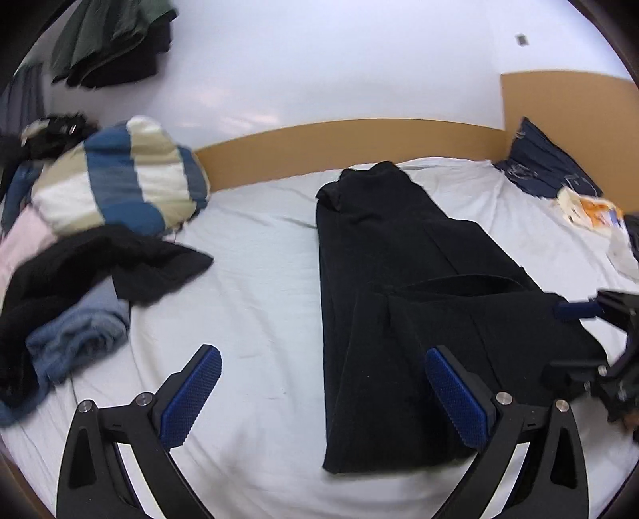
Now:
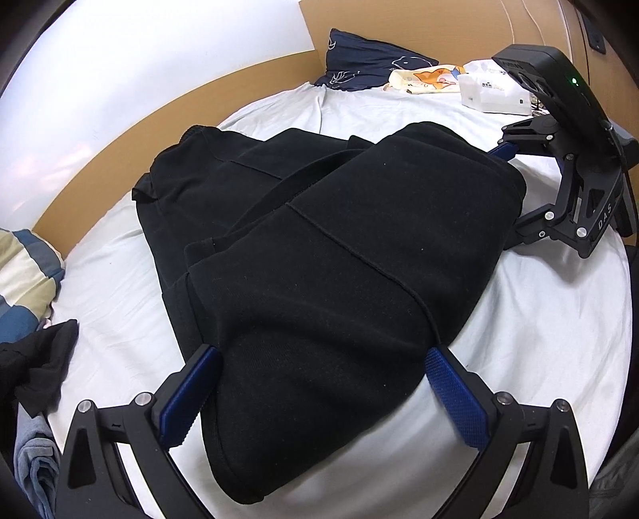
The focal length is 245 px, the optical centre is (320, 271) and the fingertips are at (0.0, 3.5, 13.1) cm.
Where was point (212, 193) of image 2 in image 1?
[391, 240]
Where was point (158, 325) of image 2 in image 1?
[305, 319]
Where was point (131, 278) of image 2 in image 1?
[287, 262]
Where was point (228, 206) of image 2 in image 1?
[402, 261]
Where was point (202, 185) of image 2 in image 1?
[383, 225]
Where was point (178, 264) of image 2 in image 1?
[345, 284]
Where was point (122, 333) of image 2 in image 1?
[262, 302]
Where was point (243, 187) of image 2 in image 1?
[418, 253]
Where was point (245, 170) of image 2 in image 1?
[427, 239]
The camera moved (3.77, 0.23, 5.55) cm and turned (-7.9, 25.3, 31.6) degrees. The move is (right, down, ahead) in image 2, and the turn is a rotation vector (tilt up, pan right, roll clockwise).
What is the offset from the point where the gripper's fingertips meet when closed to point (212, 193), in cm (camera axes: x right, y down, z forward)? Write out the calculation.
Match in image 1: (391, 240)
Lens distortion: too large to triangulate
Depth by eye ≈ 23.5 cm
Right of the camera ≈ -11.6 cm
Down from the camera ≈ -8.3 cm
From the fingertips = (right, down, depth) - fingertips = (-11.6, -8.3, 23.5) - (0.0, 3.5, 13.1) = (-11.6, -11.8, 10.4) cm
Would the fingertips close on that exact spot? no
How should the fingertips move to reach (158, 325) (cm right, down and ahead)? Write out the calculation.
Match in image 1: (305, 319)
Lens distortion: too large to triangulate
Depth by eye ≈ 16.1 cm
Right of the camera ≈ -13.0 cm
Down from the camera ≈ 4.3 cm
From the fingertips = (right, down, depth) - fingertips = (-13.0, 4.3, 16.1) - (0.0, 3.5, 13.1) = (-13.0, 0.8, 3.0) cm
Would the fingertips close on that exact spot? no
